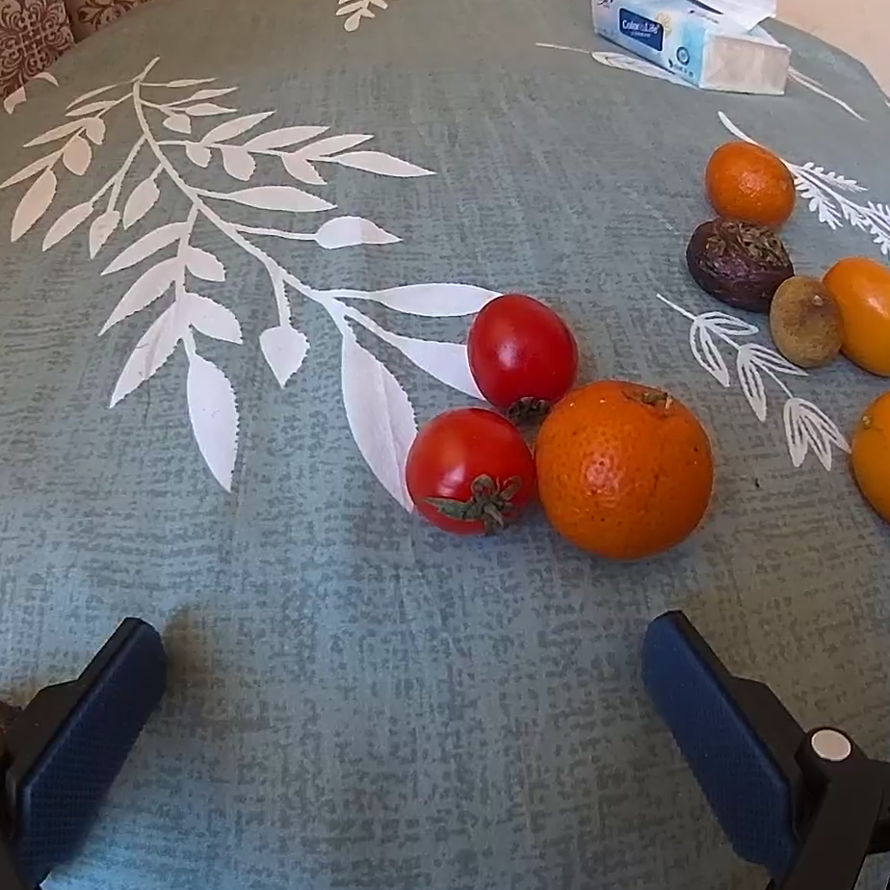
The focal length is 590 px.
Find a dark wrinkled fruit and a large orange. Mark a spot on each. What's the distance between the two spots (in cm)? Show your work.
Dark wrinkled fruit: pixel (737, 263), depth: about 16.3 cm
Large orange: pixel (625, 458), depth: about 10.6 cm
Gap in the image plane: about 9.1 cm
Depth gap = 16.3 - 10.6 = 5.7 cm
Straight-line distance = sqrt(gap in the image plane^2 + depth gap^2) = sqrt(9.1^2 + 5.7^2) = 10.7 cm
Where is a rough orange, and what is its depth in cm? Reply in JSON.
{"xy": [747, 180], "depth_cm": 18.4}
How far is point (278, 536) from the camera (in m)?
0.127
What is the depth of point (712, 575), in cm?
11.9
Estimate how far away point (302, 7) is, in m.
0.370
